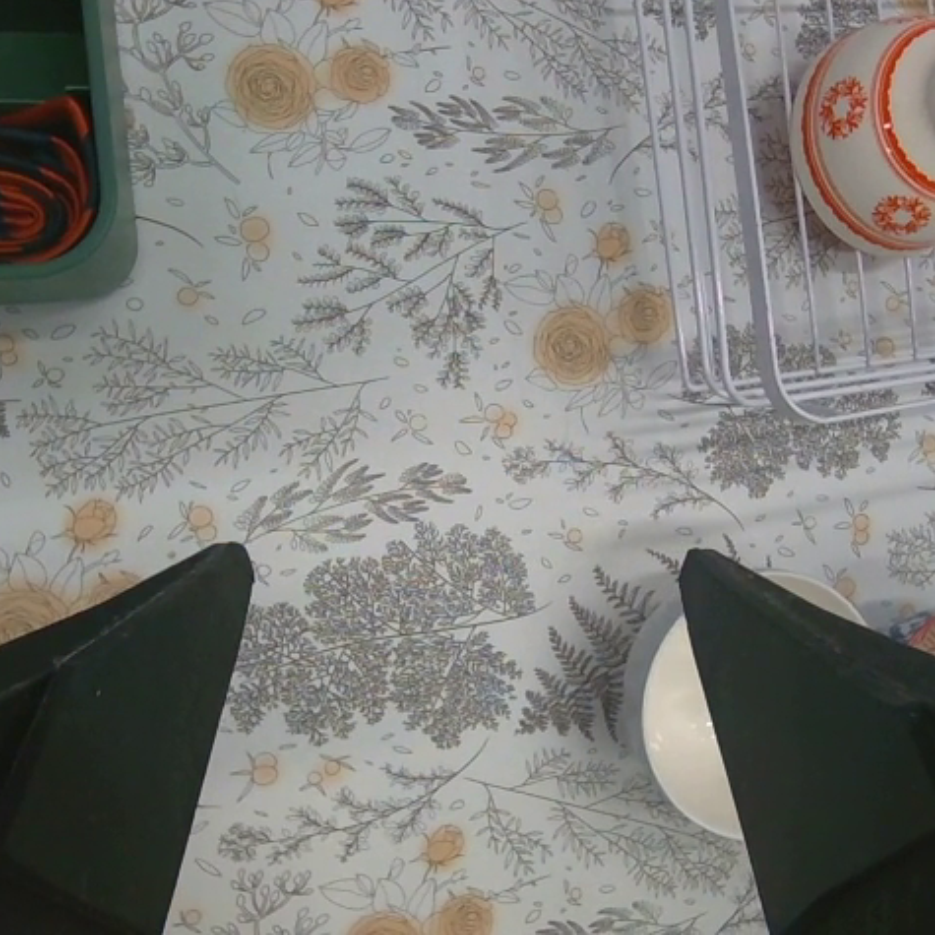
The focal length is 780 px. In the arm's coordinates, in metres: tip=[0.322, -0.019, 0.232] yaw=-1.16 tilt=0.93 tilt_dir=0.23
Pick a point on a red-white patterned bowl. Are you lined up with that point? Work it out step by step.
Red-white patterned bowl: at (912, 113)
Spot straight below the gripper: (360, 521)
Offset right in the picture ≈ 0.230 m
Offset up in the picture ≈ 0.179 m
Picture right, in the arm's axes = (cos(yaw), sin(yaw)) = (cos(-1.16), sin(-1.16)) = (0.399, -0.917)
Picture up, in the arm's axes = (-sin(yaw), cos(yaw)) = (0.917, 0.399)
Move = offset right × picture right + offset up × picture up = 0.230 × (0.399, -0.917) + 0.179 × (0.917, 0.399) = (0.256, -0.139) m
Target = tip + move = (0.322, -0.019) + (0.256, -0.139) = (0.578, -0.158) m
Length of the move = √(0.256² + (-0.139)²) = 0.291 m
Lined up (within 0.02 m)? 0.291 ≥ 0.02, so no
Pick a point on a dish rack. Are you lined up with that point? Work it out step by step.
Dish rack: at (804, 325)
Spot straight below the gripper: (360, 521)
Offset right in the picture ≈ 0.231 m
Offset up in the picture ≈ 0.101 m
Picture right, in the arm's axes = (cos(yaw), sin(yaw)) = (cos(-1.16), sin(-1.16)) = (0.399, -0.917)
Picture up, in the arm's axes = (-sin(yaw), cos(yaw)) = (0.917, 0.399)
Move = offset right × picture right + offset up × picture up = 0.231 × (0.399, -0.917) + 0.101 × (0.917, 0.399) = (0.185, -0.172) m
Target = tip + move = (0.322, -0.019) + (0.185, -0.172) = (0.507, -0.191) m
Length of the move = √(0.185² + (-0.172)²) = 0.253 m
Lined up (within 0.02 m)? 0.253 ≥ 0.02, so no
